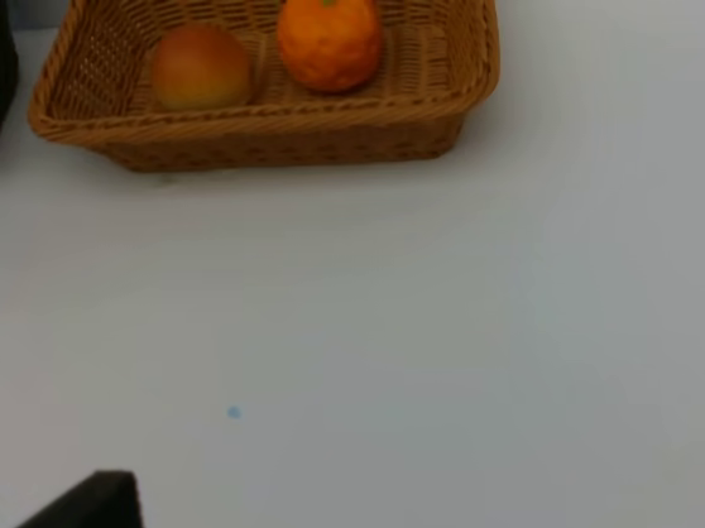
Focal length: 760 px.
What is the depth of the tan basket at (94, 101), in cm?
48.4
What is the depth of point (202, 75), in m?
0.504
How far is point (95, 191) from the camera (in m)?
0.523
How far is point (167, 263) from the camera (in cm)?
48.3
